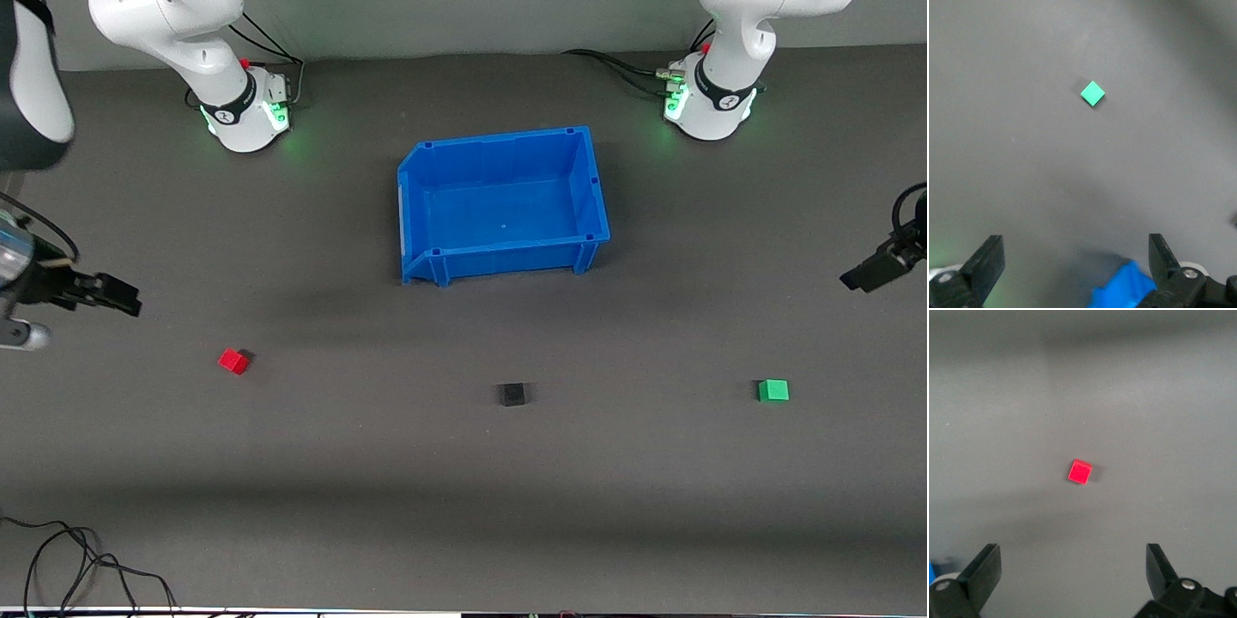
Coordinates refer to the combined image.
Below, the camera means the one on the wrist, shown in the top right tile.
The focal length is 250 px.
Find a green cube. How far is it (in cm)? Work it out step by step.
Pixel: (1092, 94)
Edge pixels: (1085, 101), (1100, 87)
Size in pixels = sqrt((1100 - 1085)^2 + (101 - 87)^2) = 21 px
Actual size ≈ 4.2 cm
Depth = focal length * actual size / size in pixels = 250 * 4.2 / 21 = 50.0 cm
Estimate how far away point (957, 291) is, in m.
0.096
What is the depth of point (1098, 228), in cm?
60.0
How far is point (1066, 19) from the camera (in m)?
0.499
